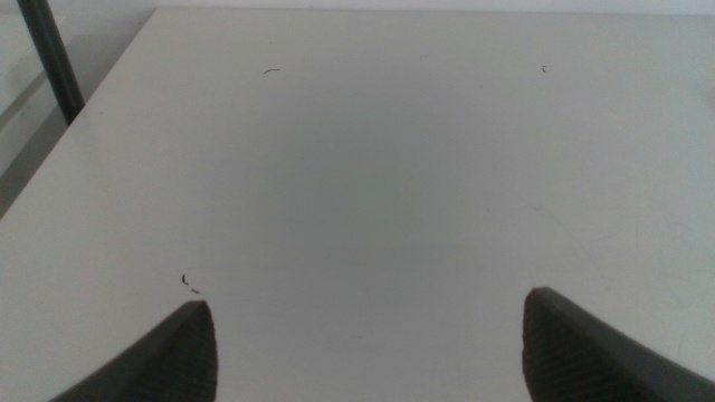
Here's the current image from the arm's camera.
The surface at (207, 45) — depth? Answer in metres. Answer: 0.510 metres
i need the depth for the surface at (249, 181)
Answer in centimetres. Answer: 34.4 centimetres
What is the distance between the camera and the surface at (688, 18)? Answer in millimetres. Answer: 581 millimetres
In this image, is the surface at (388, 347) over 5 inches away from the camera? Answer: Yes
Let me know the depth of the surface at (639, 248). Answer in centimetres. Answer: 29.9 centimetres
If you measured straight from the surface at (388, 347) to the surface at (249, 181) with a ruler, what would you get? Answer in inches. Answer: 6.2 inches
